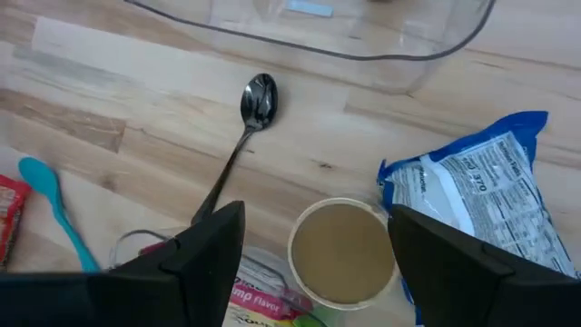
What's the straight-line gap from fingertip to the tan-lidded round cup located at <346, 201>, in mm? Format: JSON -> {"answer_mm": 49}
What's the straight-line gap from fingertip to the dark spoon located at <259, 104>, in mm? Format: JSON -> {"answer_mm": 180}
